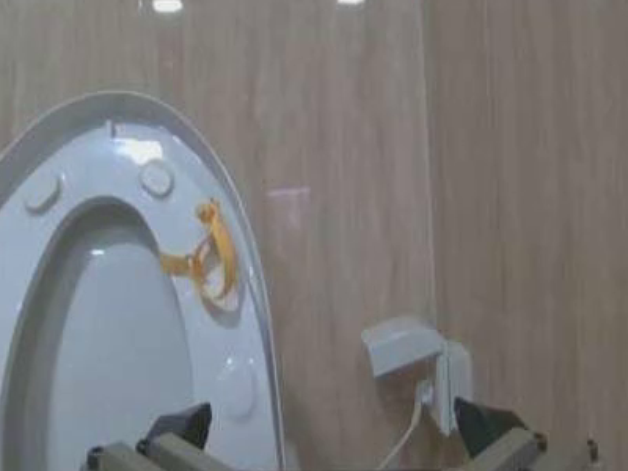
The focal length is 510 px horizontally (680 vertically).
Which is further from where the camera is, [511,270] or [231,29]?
[231,29]

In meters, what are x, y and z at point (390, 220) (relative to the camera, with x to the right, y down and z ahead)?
(0.130, -0.020, 0.885)

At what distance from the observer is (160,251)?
550 mm

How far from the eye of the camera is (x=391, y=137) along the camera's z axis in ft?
2.901

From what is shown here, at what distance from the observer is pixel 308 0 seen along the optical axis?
866mm

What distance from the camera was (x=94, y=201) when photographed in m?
0.569

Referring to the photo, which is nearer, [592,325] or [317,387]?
[592,325]

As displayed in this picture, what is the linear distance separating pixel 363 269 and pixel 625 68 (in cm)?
51.7

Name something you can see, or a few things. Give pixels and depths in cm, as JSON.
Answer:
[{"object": "lid", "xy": [109, 365], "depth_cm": 57.4}]

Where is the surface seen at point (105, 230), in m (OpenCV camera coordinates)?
(-0.239, -0.005, 0.586)

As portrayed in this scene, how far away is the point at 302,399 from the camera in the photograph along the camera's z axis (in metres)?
0.872

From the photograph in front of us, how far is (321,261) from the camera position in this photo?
0.875 m

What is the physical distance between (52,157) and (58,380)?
0.191 metres

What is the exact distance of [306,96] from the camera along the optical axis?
0.870m

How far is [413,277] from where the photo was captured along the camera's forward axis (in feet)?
2.913

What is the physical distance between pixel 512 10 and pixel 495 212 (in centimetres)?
18.1

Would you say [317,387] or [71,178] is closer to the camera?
[71,178]

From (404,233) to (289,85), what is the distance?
0.888 feet
